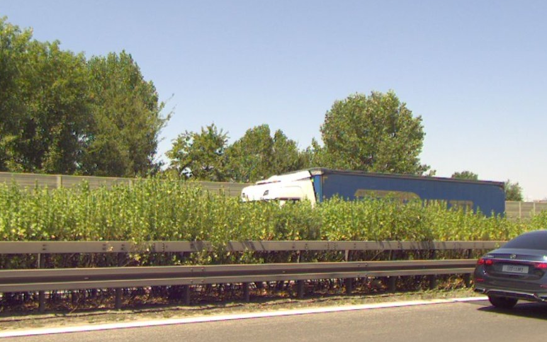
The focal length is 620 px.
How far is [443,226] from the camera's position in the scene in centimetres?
1562

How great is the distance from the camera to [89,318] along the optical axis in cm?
849

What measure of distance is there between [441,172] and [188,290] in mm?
24063

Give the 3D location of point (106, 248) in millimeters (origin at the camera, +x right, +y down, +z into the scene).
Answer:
(-2885, 1273, 10356)

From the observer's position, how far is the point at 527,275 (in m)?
10.1

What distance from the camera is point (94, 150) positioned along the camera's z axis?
45.2 meters

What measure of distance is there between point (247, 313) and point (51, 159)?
26.5 metres

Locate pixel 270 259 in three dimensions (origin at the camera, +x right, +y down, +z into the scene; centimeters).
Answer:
(-9, 179, 1321)

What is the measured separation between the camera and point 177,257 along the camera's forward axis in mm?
10469

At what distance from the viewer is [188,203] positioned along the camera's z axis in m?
10.9

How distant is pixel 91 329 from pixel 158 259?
10.7ft

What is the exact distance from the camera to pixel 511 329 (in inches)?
359

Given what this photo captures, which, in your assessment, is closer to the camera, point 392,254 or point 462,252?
point 462,252

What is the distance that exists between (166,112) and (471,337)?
3241 cm

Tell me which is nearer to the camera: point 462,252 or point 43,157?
point 462,252

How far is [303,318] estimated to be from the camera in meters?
9.41

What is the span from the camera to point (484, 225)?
649 inches

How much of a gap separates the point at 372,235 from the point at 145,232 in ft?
17.6

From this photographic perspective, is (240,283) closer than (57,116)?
Yes

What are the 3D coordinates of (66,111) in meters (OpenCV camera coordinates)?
(-12.01, -3.38, 34.95)

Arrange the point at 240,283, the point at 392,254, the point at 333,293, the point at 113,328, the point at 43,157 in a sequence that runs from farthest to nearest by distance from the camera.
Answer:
the point at 43,157
the point at 392,254
the point at 333,293
the point at 240,283
the point at 113,328

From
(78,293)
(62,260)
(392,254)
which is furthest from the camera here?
(392,254)

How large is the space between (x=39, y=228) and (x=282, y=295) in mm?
4752
